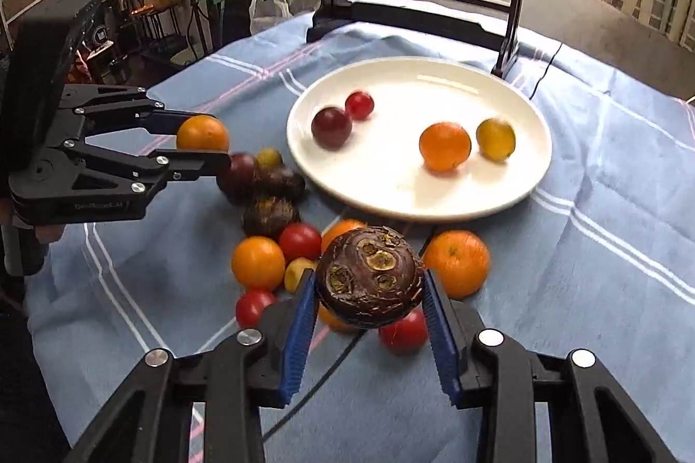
**width of the brown fruit? (Unit: centimetres)**
4

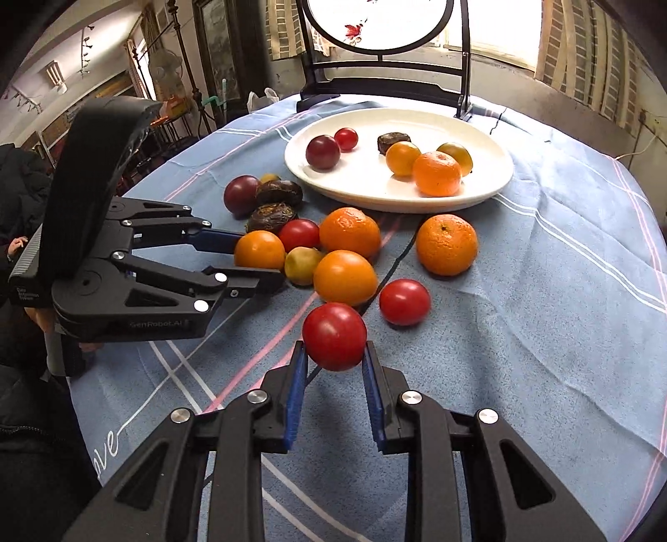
**width of the tomato? (Unit: centimetres)**
3

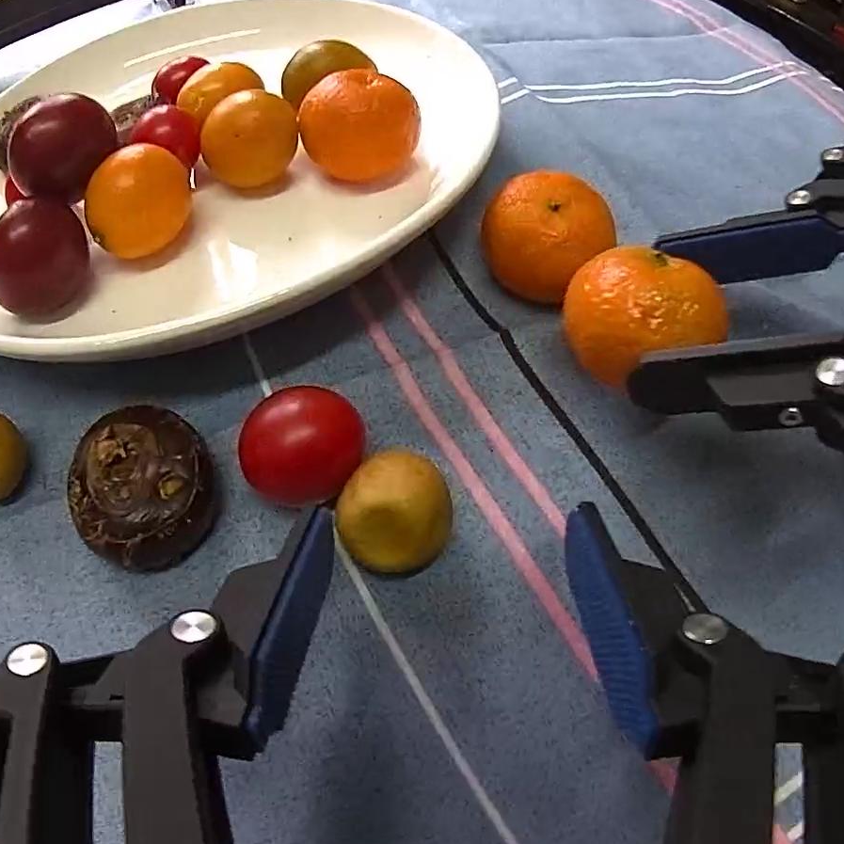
**width of the red tomato? (Unit: centimetres)**
3

